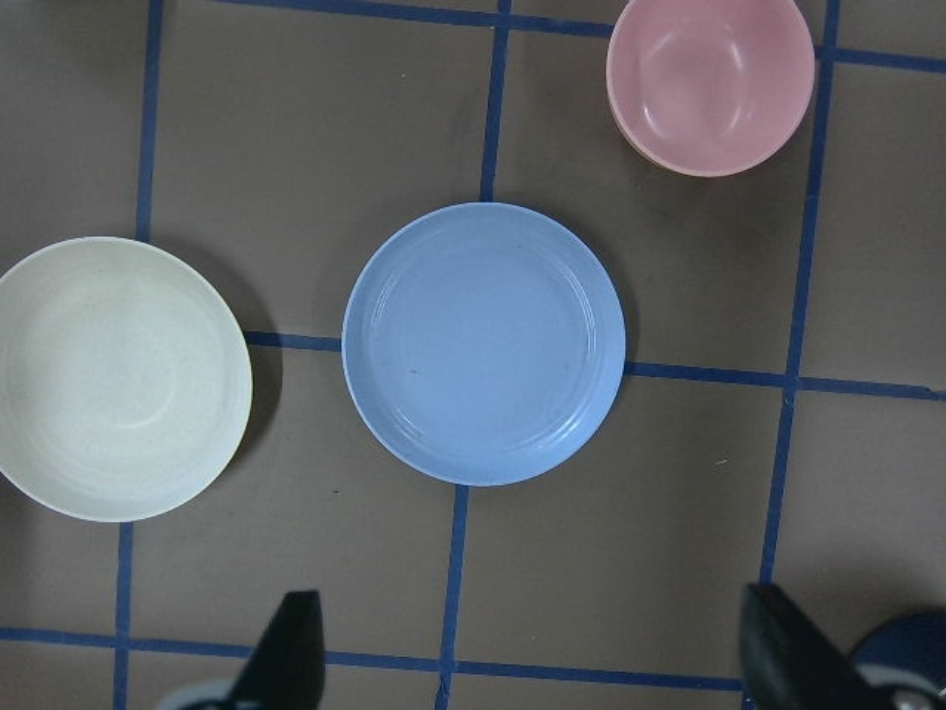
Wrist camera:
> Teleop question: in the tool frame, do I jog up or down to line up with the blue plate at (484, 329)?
up
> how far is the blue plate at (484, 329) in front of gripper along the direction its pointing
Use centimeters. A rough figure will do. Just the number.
35
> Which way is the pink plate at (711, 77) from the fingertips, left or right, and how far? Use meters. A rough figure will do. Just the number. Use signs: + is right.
0.15
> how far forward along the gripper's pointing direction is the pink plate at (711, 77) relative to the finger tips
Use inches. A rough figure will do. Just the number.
14
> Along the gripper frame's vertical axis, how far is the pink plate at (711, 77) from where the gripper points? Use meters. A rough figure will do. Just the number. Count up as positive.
0.22
